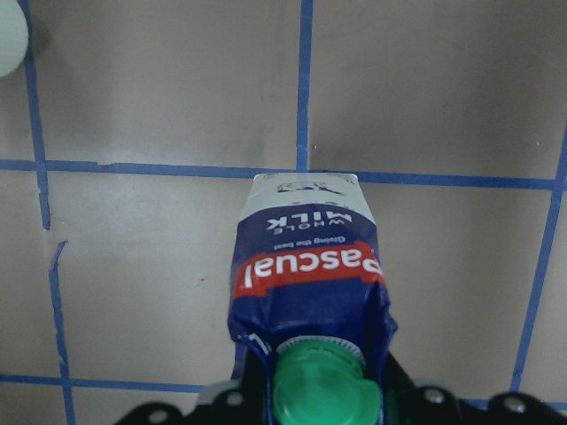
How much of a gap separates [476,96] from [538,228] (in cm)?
14.2

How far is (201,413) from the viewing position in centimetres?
10.9

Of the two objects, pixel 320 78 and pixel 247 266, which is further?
pixel 320 78

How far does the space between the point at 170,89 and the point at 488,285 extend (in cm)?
35.6

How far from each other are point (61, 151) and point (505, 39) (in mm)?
408

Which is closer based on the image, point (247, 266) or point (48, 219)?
point (247, 266)

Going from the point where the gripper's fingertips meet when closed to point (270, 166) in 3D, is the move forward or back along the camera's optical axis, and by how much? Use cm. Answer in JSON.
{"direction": "forward", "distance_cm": 22.0}

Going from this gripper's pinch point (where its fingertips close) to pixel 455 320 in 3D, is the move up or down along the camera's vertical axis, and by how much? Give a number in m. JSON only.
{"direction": "down", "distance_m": 0.052}

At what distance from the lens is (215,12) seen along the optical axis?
0.35 meters

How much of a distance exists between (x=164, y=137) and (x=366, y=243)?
0.28 meters

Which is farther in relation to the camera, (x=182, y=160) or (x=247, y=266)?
(x=182, y=160)

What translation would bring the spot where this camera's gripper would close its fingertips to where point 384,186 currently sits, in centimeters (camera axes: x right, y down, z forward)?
(7.8, -8.2, 22.3)

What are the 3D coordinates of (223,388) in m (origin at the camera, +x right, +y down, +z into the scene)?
(-0.019, 0.053, 0.121)

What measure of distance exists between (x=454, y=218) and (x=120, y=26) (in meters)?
0.35

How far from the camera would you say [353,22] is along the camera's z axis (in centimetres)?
34.6

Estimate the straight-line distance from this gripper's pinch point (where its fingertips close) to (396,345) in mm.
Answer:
296

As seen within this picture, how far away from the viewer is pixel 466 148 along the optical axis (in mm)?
371

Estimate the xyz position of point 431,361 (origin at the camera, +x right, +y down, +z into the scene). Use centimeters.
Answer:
(14.9, 16.0, 43.0)

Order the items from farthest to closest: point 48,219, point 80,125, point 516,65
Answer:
point 48,219, point 80,125, point 516,65

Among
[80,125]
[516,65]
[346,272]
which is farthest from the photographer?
[80,125]

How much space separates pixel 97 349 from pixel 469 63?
46.2 cm

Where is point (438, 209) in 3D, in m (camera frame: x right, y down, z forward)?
(0.142, 0.000, 0.387)

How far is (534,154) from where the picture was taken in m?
0.37

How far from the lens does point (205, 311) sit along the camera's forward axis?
42.2cm

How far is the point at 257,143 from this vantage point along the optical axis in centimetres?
37.5

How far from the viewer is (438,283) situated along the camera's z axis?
1.334 feet

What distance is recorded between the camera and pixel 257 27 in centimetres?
34.9
